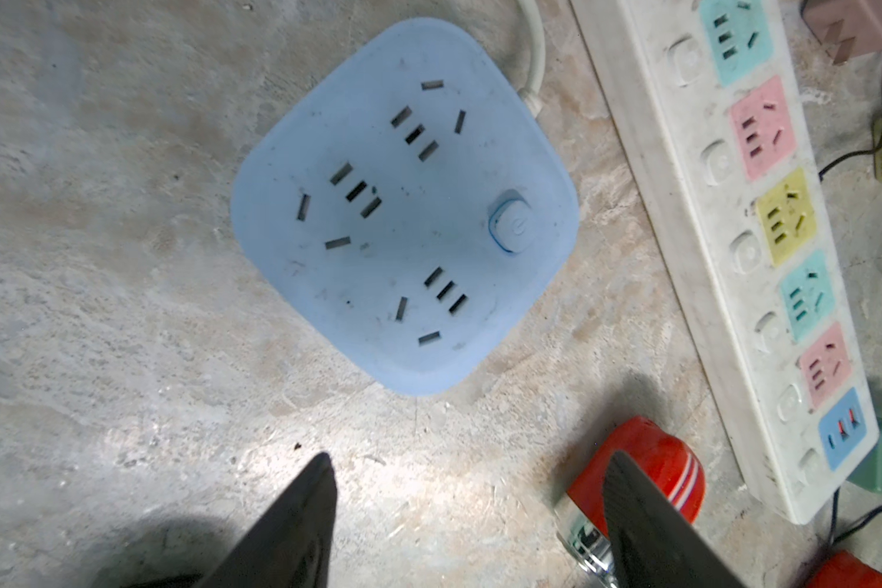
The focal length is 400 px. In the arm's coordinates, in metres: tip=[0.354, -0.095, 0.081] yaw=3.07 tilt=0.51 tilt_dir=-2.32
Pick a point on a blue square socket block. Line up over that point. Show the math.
Blue square socket block: at (401, 205)
Spot straight below the gripper: (429, 391)
Gap right in the picture ≈ -0.009 m
Gap up in the picture ≈ 0.058 m
Picture right, in the arm's axes = (cos(yaw), sin(yaw)) = (cos(3.07), sin(3.07)) = (-0.997, 0.072)
Picture up, in the arm's axes = (-sin(yaw), cos(yaw)) = (-0.072, -0.997)
Move = gap right * picture right + gap up * picture up = -0.009 * (-0.997, 0.072) + 0.058 * (-0.072, -0.997) = (0.005, -0.058) m
Goal = tip + move = (0.354, -0.095) + (0.005, -0.058) = (0.359, -0.153) m
Length of the move = sqrt(0.005^2 + (-0.058)^2) = 0.058 m
Lined up before moving (within 0.02 m)? 0.058 >= 0.02, so no
